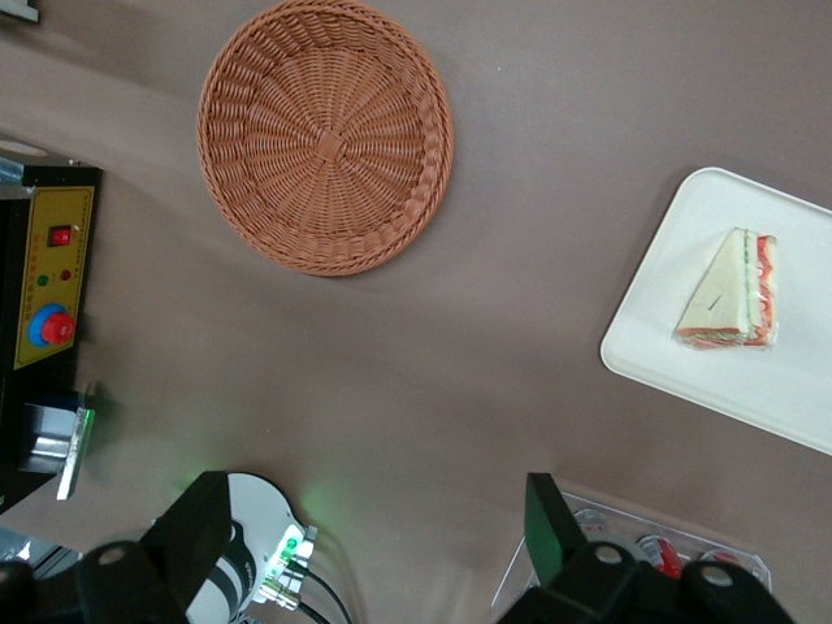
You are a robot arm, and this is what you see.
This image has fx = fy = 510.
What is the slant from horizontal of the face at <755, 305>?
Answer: 47 deg
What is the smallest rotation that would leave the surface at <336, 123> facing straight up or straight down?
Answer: 3 deg
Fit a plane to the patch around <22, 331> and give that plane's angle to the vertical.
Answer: 3 deg
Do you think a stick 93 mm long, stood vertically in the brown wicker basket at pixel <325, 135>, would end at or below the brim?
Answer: no
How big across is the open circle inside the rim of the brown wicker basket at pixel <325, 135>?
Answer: 274 mm
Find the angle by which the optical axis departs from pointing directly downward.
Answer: 16 deg
